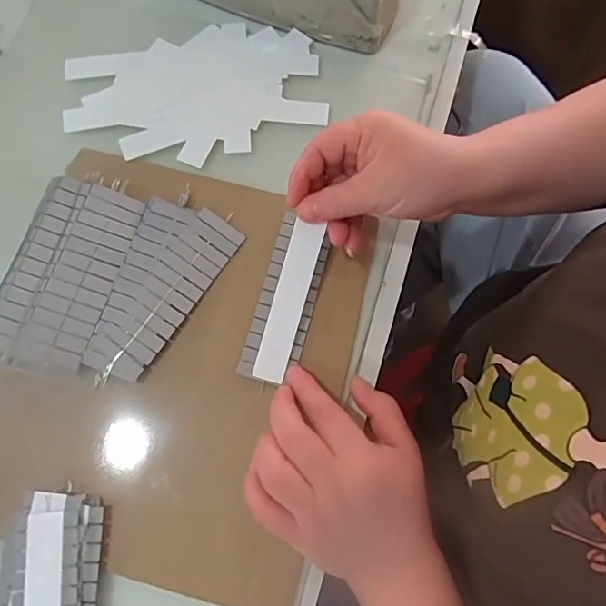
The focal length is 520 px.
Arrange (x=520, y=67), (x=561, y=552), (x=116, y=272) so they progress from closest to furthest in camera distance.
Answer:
(x=561, y=552) → (x=116, y=272) → (x=520, y=67)

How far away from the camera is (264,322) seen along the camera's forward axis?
366mm

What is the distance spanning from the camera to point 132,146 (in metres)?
0.40

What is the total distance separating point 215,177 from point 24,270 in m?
0.15

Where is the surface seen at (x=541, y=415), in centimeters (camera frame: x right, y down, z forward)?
(12.7, 5.9, 28.1)

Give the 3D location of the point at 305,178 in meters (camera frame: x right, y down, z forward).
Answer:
(0.002, -0.083, 0.337)

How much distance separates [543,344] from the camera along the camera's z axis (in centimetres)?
30.1

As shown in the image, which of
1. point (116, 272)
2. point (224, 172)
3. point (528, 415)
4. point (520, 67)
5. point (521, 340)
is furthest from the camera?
point (520, 67)

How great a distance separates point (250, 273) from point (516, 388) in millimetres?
190

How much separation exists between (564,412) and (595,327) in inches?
1.89

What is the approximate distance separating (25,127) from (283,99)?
20.4 cm

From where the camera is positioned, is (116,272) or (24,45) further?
(24,45)

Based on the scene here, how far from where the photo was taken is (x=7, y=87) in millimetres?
411

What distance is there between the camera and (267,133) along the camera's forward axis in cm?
40.9

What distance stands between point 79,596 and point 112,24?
43.0cm

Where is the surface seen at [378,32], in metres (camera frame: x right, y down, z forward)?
(0.063, -0.226, 0.419)

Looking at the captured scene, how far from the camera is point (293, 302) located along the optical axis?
36.9 cm

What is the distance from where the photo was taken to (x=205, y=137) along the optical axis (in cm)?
40.3

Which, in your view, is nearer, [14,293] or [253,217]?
[14,293]

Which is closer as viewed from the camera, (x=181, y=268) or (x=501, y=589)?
(x=501, y=589)

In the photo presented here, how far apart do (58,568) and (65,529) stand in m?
0.02

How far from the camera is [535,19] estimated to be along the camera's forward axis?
94.3 centimetres

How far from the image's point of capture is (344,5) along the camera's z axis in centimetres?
40.2
